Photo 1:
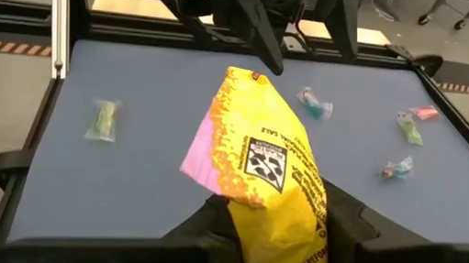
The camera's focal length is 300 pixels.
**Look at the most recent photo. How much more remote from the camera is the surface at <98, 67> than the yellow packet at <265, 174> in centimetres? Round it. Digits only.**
42

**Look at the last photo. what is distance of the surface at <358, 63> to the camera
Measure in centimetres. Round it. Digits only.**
65

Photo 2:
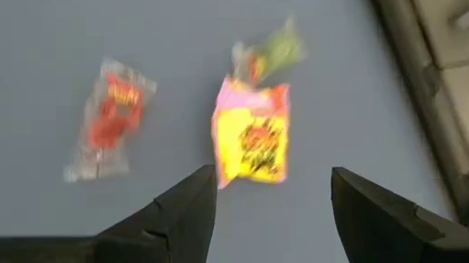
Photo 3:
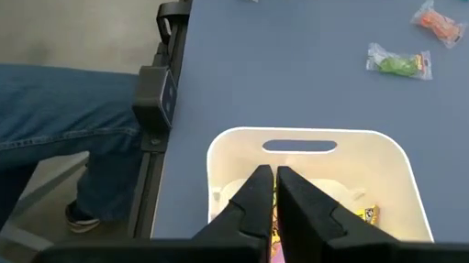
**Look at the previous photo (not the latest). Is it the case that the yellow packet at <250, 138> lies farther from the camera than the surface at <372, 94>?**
Nope.

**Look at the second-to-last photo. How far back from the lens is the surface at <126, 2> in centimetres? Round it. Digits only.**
20

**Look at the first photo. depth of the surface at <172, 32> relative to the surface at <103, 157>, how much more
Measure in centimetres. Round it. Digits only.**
19

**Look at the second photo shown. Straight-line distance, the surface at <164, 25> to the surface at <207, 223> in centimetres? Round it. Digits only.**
16

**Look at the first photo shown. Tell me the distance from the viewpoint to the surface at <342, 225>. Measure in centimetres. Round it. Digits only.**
7

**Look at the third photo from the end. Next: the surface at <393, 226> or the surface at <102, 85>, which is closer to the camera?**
surface at <393, 226>

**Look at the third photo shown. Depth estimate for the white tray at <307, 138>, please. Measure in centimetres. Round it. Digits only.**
21

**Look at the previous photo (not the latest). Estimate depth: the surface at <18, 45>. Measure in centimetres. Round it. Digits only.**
19

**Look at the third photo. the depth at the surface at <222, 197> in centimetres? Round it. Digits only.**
26

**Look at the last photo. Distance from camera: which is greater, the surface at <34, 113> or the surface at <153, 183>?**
surface at <34, 113>

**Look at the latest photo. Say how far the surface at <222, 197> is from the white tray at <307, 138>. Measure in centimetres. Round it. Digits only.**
9

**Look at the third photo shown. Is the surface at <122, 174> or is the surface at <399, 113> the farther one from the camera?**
surface at <122, 174>

